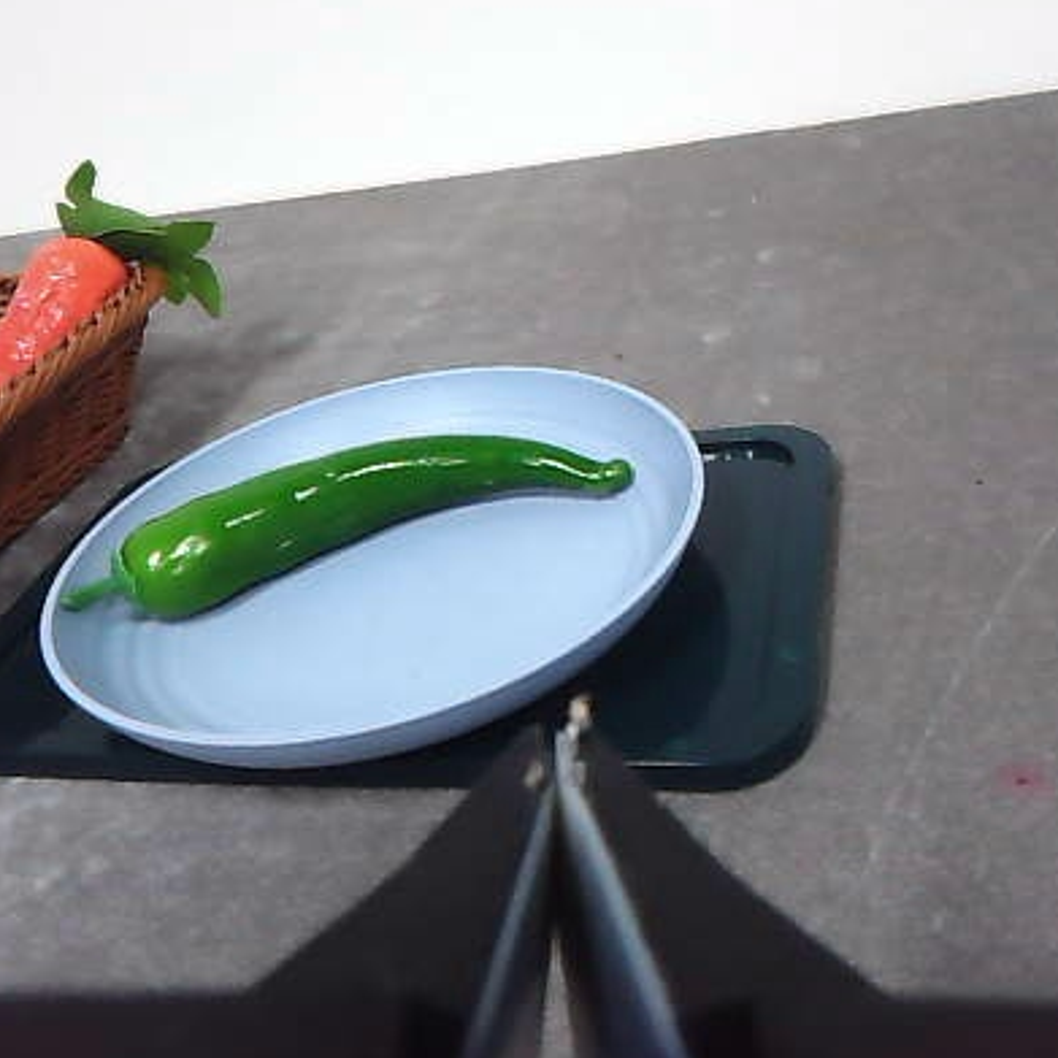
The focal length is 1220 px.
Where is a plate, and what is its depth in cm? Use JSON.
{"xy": [437, 623], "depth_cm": 36.1}
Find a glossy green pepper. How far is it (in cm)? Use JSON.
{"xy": [244, 534], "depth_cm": 37.9}
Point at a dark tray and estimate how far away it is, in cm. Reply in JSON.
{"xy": [707, 691], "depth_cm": 31.5}
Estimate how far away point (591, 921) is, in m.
0.104
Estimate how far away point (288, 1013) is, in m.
0.057
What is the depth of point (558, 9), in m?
0.703
